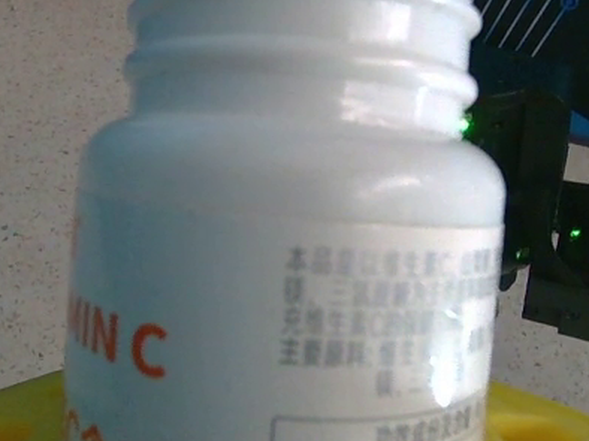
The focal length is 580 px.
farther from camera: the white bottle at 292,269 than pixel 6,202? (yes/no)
no
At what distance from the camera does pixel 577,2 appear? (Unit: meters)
0.607 m
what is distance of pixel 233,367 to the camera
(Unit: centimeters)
4.9 cm
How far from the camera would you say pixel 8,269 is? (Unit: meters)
0.341 m
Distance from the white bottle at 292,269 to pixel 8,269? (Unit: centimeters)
34.2 cm
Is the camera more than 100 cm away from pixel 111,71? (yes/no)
no
